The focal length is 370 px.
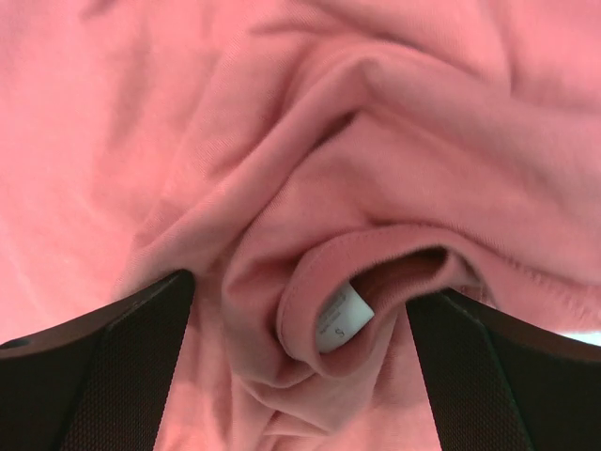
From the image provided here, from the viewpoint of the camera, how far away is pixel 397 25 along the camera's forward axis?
113 millimetres

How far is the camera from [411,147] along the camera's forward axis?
117mm

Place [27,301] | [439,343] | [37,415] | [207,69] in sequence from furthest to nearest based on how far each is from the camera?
[27,301] → [207,69] → [439,343] → [37,415]

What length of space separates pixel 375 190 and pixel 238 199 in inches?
1.81

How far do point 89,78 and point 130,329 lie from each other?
0.111 meters

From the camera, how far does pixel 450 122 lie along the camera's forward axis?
11.1 cm

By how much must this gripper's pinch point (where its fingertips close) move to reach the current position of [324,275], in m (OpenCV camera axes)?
(0.009, -0.004, -0.028)

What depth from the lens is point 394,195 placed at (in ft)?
0.390

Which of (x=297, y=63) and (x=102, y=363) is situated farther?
(x=297, y=63)

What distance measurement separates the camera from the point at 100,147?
0.156 meters

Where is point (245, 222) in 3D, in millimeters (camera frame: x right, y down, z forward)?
(-20, -3, 132)

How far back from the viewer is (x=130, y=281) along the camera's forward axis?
136 millimetres

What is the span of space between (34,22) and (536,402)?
20.5 centimetres

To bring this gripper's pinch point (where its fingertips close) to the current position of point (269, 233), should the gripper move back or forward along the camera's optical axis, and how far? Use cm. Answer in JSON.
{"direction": "back", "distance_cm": 2.1}

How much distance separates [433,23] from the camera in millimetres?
110

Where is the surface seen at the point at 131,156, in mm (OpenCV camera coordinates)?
(-71, -31, 154)

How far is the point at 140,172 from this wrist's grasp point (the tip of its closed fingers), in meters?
0.079

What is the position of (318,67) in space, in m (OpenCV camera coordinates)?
(0.006, -0.053, 0.120)

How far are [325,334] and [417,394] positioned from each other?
0.182 ft

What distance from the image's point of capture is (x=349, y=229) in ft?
0.413

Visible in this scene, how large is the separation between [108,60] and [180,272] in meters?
0.090

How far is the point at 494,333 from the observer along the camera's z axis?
0.082 meters

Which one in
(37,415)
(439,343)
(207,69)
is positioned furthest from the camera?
(207,69)

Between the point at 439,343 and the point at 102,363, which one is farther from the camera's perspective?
the point at 439,343

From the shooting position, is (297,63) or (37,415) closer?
(37,415)

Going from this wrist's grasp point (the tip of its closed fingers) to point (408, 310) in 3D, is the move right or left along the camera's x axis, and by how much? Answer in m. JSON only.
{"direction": "right", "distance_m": 0.043}

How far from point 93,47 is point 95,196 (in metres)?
0.061
